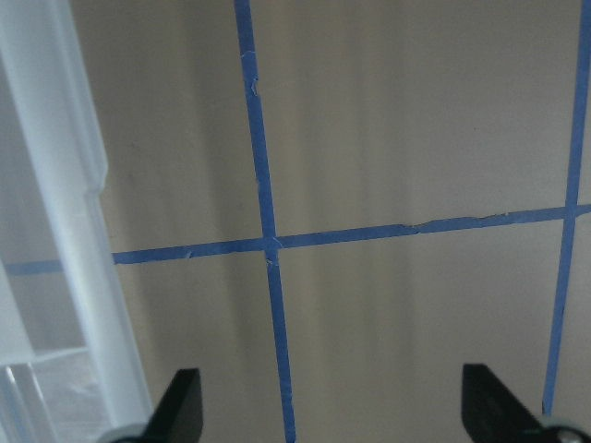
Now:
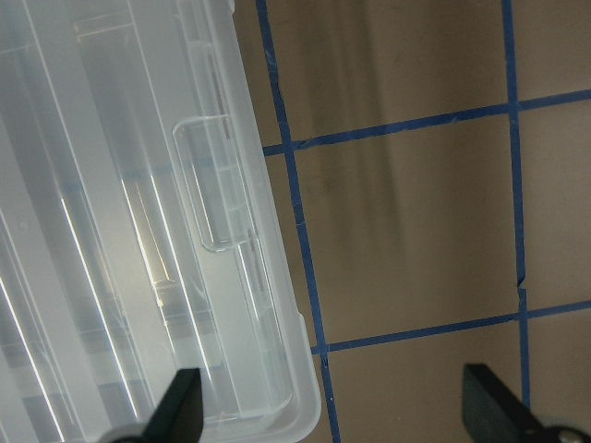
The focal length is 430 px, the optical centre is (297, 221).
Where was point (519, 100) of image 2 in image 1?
[278, 235]
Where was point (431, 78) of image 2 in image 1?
[153, 200]
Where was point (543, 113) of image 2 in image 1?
[312, 252]
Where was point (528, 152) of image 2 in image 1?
[294, 299]
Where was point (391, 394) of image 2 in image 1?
out of view
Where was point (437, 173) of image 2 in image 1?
[171, 318]
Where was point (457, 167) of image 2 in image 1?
[199, 312]
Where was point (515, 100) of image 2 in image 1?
[273, 235]
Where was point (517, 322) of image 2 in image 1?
out of view
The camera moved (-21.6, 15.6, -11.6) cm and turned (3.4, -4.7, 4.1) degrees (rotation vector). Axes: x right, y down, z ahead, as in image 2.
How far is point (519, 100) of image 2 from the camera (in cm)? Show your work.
In image 1: (278, 235)
Lens distortion: small
Corrected for the turn = (278, 235) rotated by (-3.4, 4.7, -4.1) degrees = (315, 261)
Shift in x = 315 - 519 = -204 px
Pixels from centre = 315 - 297 = 18 px
Depth = (focal length * move right - pixels from centre * move ahead) / shift = (430 * (-21.6) - 18 * (-11.6)) / (-204) = (-9288 - (-208.8)) / (-204) = -9079.2 / (-204) = 44.5 cm
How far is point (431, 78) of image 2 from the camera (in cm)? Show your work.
In image 1: (153, 200)
Lens distortion: small
Corrected for the turn = (153, 200) rotated by (-3.4, 4.7, -4.1) degrees = (191, 235)
Shift in x = 191 - 431 = -240 px
Pixels from centre = 191 - 297 = -106 px
Depth = (focal length * move right - pixels from centre * move ahead) / shift = (430 * (-21.6) - (-106) * (-11.6)) / (-240) = (-9288 - 1229.6) / (-240) = -10517.6 / (-240) = 43.8 cm
